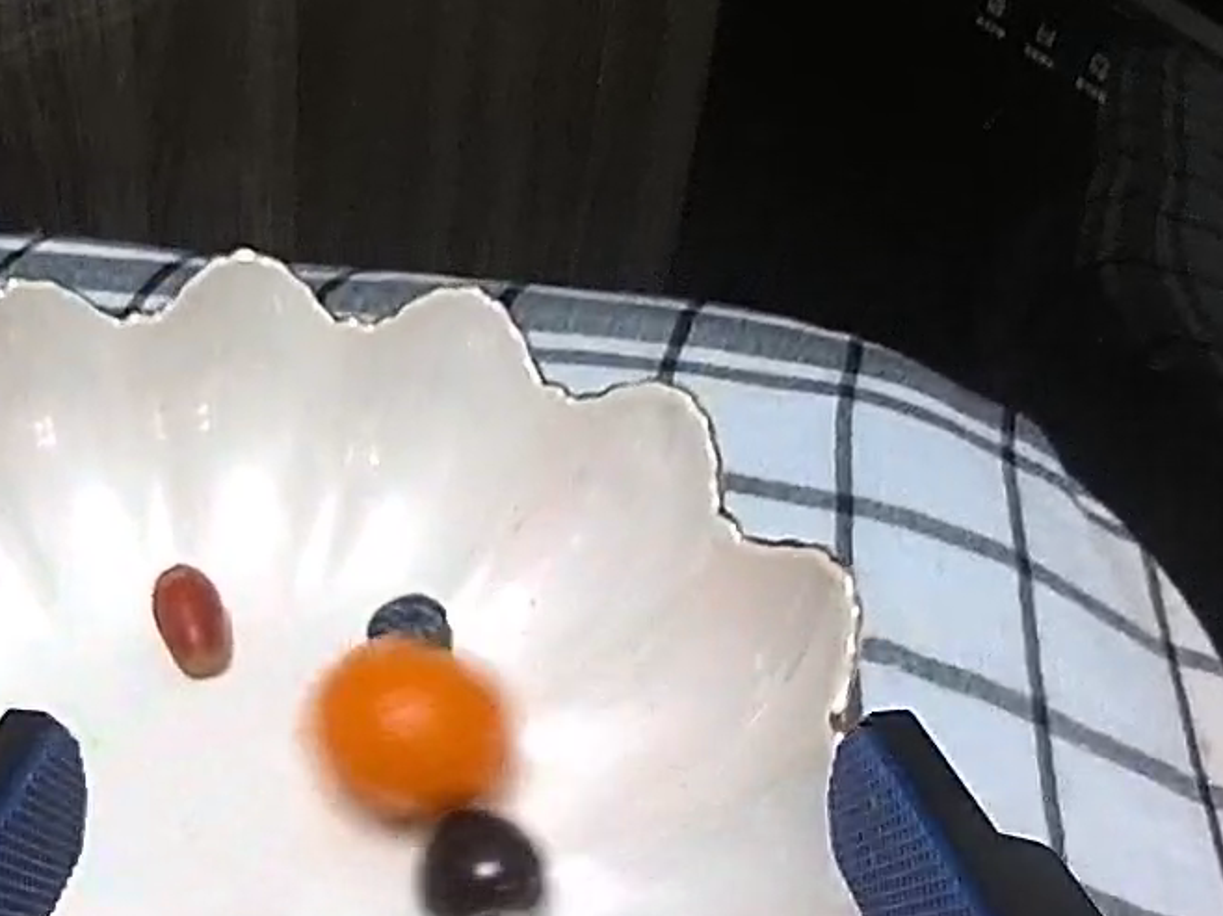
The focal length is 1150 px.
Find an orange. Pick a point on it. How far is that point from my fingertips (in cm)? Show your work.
Where the fingertips would meet: at (466, 722), depth: about 12.9 cm
Orange: at (415, 736), depth: about 24.5 cm
Forward = object depth - fingertip depth = 24.5 - 12.9 = 11.6 cm
Right of the fingertips: about -1.0 cm
Down from the fingertips: about 3.6 cm
Total distance = sqrt(forward^2 + right^2 + down^2) = sqrt(11.6^2 + (-1.0)^2 + 3.6^2) = 12.2 cm
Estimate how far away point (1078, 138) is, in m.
0.391
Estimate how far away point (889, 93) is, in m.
0.481
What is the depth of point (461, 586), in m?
0.296
